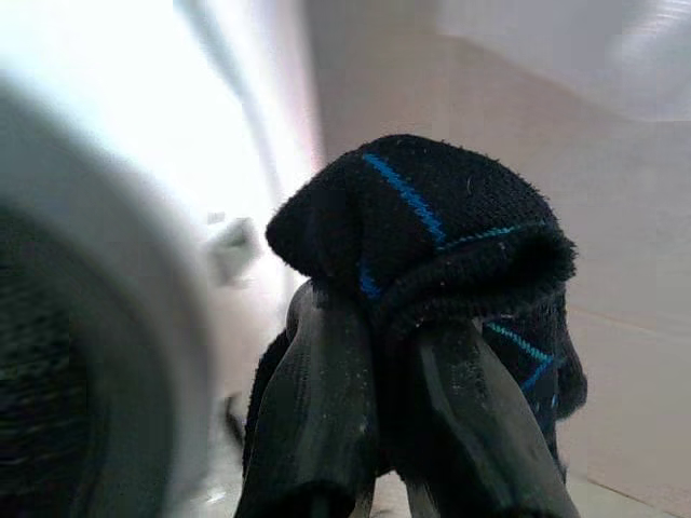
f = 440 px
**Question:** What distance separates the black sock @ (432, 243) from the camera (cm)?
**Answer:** 6.8

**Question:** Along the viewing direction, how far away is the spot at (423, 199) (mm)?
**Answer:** 70

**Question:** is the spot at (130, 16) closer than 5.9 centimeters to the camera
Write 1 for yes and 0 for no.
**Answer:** 0

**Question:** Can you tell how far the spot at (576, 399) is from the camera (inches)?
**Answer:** 4.8

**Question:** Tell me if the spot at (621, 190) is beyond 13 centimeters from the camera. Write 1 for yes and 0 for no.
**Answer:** 1

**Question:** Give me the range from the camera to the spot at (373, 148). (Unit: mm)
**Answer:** 79

